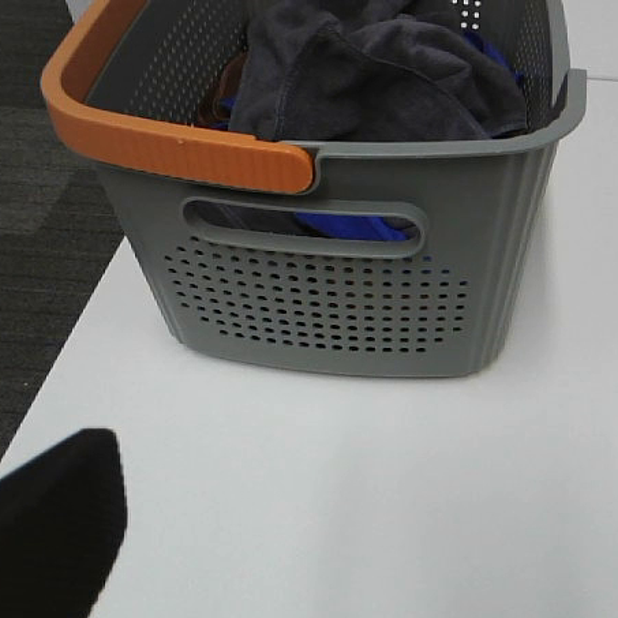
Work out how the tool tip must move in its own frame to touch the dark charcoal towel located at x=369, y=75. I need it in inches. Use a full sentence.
Relative to the gripper's fingertips, the dark charcoal towel located at x=369, y=75 is positioned 0.4 inches left, 2.0 inches up and 14.5 inches forward.

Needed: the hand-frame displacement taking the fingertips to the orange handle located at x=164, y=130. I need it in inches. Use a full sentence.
To bring the fingertips to the orange handle located at x=164, y=130, the gripper must move 3.8 inches left, 1.4 inches up and 7.9 inches forward.

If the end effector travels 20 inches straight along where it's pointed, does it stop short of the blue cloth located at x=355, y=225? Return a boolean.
false

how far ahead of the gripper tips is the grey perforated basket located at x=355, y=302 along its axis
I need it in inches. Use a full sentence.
For the fingertips to be even with the grey perforated basket located at x=355, y=302, the arm must advance 9.7 inches.

